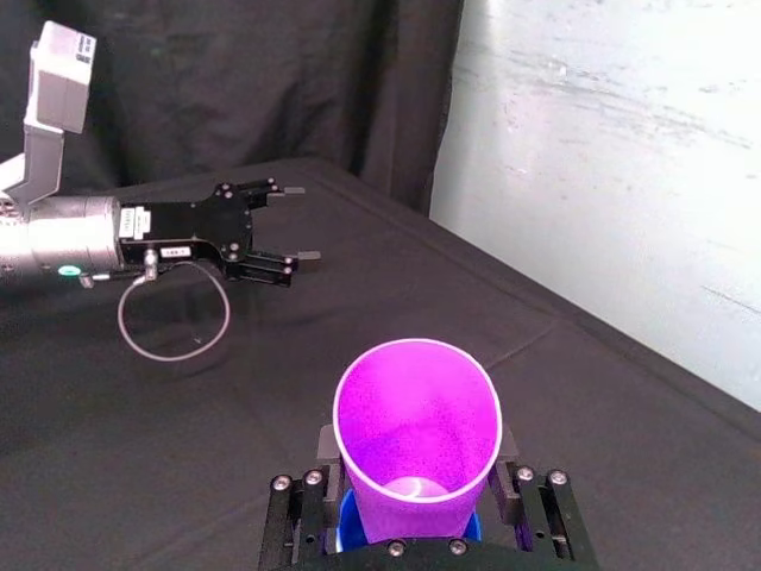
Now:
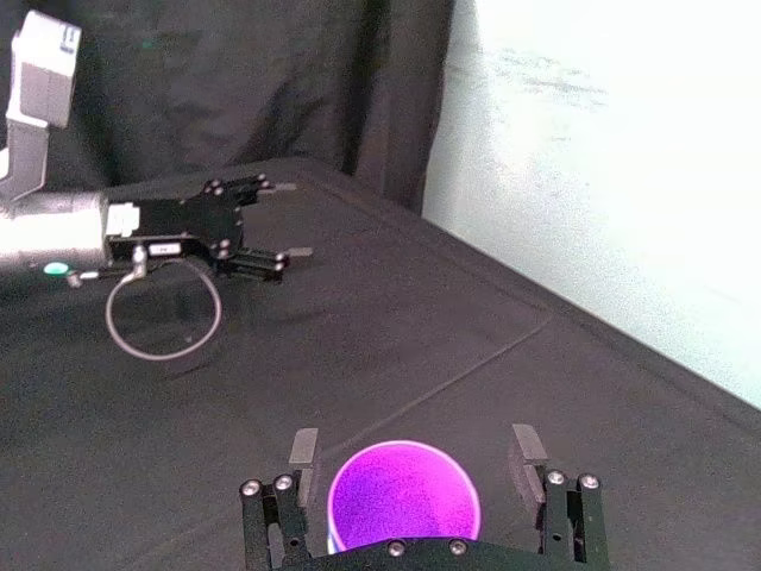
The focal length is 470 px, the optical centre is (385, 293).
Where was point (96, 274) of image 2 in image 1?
[108, 275]
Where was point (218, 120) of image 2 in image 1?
[227, 121]
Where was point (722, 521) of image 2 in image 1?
[728, 528]
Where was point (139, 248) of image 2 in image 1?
[151, 251]
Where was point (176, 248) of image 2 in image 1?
[186, 250]
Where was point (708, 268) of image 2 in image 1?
[716, 272]
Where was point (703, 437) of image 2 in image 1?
[709, 443]
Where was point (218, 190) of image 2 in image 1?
[228, 194]
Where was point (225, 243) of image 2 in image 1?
[234, 246]
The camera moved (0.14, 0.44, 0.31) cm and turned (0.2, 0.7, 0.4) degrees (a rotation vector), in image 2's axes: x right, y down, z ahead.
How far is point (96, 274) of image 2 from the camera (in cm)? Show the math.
Match in image 1: (108, 275)
Lens distortion: small
Without the rotation = (108, 275) rotated by (-0.2, -0.7, -0.4) degrees = (100, 278)
Parallax in x = 100 - 96 = 4 px, too small to triangulate
Depth: about 38.0 cm
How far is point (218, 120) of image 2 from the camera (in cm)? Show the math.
Match in image 1: (227, 121)
Lens distortion: small
Without the rotation = (227, 121) rotated by (-0.2, -0.7, -0.4) degrees = (220, 123)
Parallax in y = 123 - 120 = 3 px, too small to triangulate
Depth: about 76.9 cm
